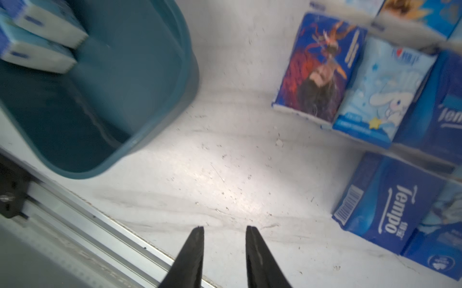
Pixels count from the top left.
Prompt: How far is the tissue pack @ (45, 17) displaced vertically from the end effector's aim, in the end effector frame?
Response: Up by 12.0 centimetres.

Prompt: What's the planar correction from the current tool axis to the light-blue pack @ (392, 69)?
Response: Right by 12.9 centimetres, up by 8.0 centimetres.

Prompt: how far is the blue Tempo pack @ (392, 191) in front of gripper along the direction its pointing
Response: 4.5 centimetres.

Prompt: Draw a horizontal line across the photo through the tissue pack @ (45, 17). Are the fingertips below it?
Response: Yes.

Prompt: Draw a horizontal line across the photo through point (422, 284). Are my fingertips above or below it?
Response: Above.

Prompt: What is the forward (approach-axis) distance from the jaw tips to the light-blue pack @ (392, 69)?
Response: 7.6 centimetres.

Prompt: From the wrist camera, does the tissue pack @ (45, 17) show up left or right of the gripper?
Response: Left.

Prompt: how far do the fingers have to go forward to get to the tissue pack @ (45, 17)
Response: 12.1 centimetres.

